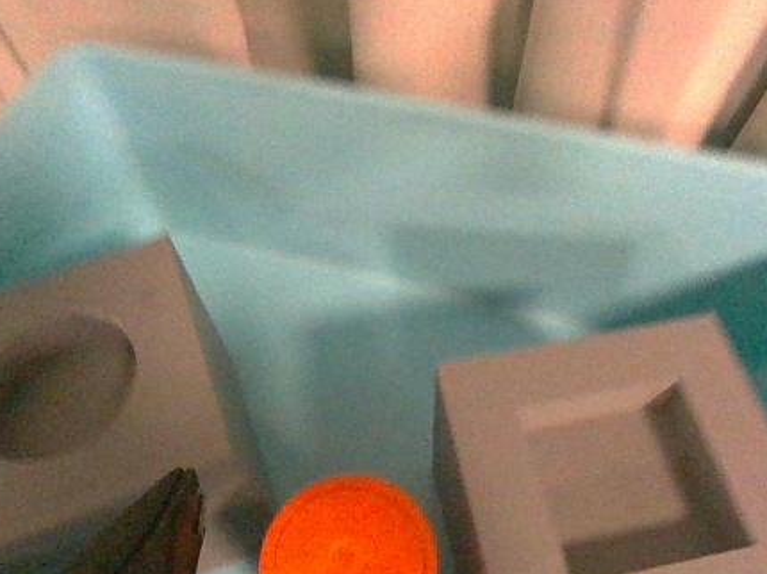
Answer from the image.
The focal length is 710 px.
Q: Give me the position of the orange cylinder, taking the gripper's closed fingertip point as the reference, in mm along the camera axes (x right, y down, z forward).
A: (-21, 43, 78)
